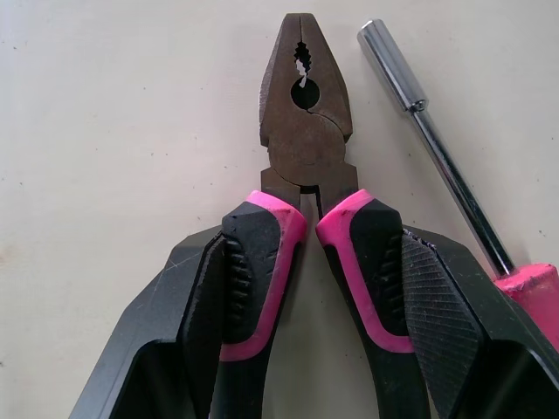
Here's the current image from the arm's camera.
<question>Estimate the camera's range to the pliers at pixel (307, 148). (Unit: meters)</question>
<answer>Approx. 0.093 m</answer>
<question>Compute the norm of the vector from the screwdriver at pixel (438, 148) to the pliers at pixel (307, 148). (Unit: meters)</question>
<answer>Approx. 0.043 m</answer>
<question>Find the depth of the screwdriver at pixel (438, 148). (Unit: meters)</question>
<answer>Approx. 0.105 m</answer>
